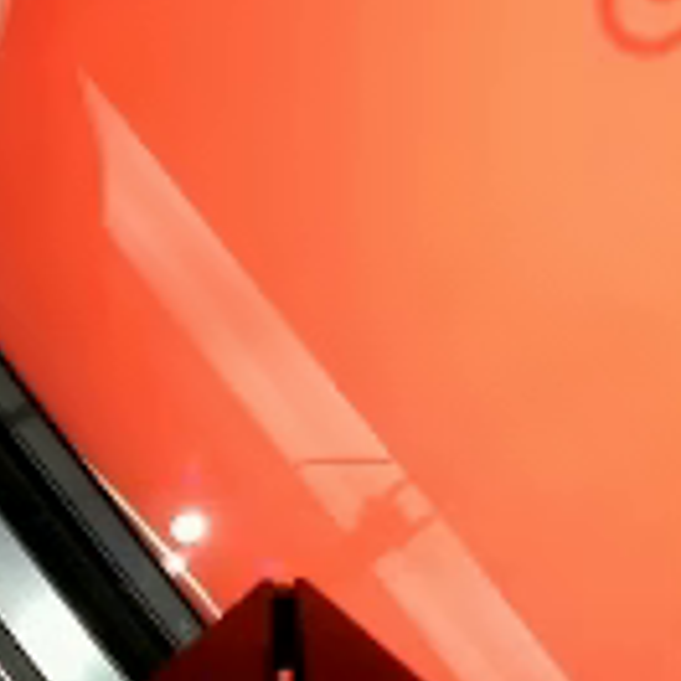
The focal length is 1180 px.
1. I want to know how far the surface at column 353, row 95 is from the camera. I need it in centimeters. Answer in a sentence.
Seen from the camera, the surface at column 353, row 95 lies at a depth of 34 centimeters.
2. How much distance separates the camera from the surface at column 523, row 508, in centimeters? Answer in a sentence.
The camera is separated from the surface at column 523, row 508 by 34 centimeters.
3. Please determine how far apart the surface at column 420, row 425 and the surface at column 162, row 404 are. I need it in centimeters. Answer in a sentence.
The direct distance between the surface at column 420, row 425 and the surface at column 162, row 404 works out to 9 centimeters.
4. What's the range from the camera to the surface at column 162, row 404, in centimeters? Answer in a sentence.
From the lens, the surface at column 162, row 404 is about 38 centimeters away.
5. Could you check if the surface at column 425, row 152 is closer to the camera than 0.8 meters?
yes
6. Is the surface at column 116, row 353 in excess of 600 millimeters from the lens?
no
